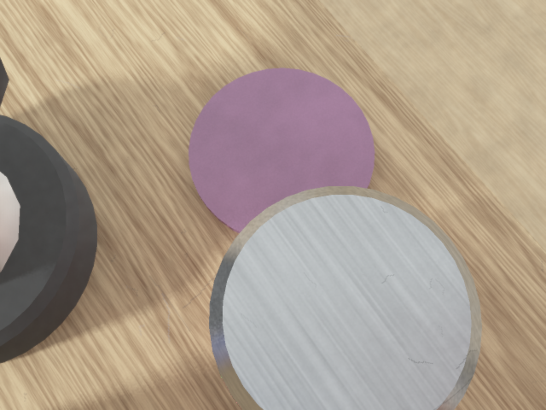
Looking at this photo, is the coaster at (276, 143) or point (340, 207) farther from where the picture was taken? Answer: The coaster at (276, 143) sits farther back.
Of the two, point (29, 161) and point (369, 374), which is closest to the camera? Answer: Point (369, 374), by the look of it.
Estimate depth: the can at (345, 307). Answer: Maybe 16.7 centimeters.
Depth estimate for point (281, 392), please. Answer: Roughly 16.0 centimeters.
